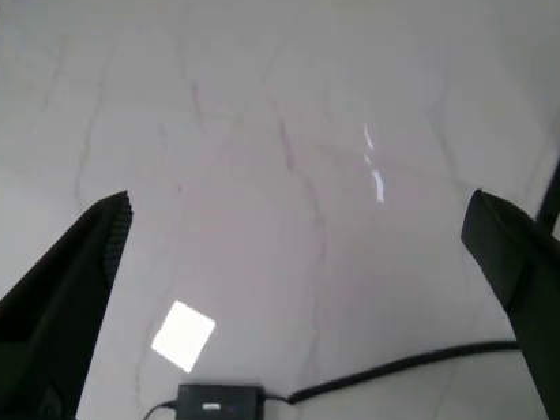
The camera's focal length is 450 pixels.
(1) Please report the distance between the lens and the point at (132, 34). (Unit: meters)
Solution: 1.710 m
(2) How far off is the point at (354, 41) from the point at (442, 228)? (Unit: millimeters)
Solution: 644 mm
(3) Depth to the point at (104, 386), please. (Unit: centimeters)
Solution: 115.8 cm
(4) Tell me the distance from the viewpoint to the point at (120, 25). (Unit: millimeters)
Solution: 1761 mm
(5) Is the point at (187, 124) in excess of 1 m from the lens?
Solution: yep
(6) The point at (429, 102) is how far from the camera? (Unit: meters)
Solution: 1.186 m
